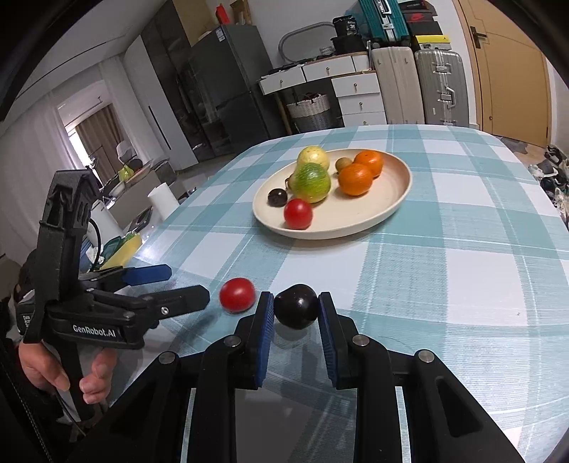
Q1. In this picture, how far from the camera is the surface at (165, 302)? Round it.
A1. The surface at (165, 302) sits about 11 centimetres away.

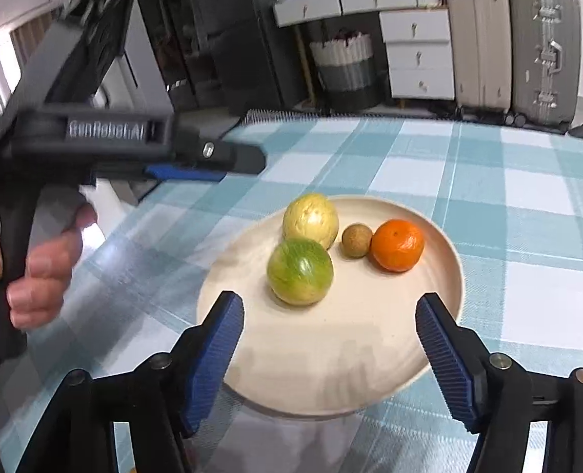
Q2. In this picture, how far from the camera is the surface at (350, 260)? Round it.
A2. The surface at (350, 260) sits about 27 centimetres away.

